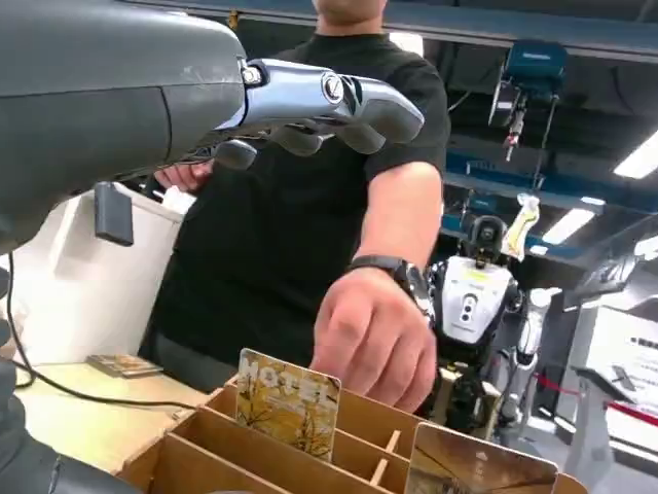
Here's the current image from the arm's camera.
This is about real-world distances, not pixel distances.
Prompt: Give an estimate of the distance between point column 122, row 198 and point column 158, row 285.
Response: ~17.5 cm

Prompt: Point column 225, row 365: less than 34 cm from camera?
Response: No

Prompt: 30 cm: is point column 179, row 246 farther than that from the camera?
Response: Yes

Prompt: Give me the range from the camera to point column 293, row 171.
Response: Looks like 64.8 cm.

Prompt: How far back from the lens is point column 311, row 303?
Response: 63.6 cm or so.

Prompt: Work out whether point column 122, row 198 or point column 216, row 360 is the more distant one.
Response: Point column 216, row 360 is farther.

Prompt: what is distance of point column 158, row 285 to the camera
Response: Depth: 64.9 cm.

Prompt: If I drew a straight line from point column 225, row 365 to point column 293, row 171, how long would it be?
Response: I'd say 29.8 cm.

